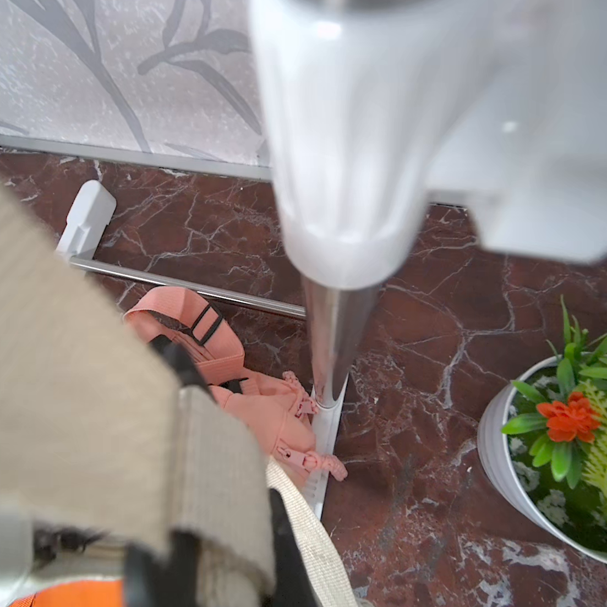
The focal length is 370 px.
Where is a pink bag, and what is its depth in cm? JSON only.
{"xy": [270, 403], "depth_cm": 38.2}
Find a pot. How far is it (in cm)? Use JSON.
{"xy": [493, 448], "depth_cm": 28.9}
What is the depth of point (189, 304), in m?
0.446
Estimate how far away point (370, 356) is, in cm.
42.1
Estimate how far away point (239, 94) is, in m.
0.460
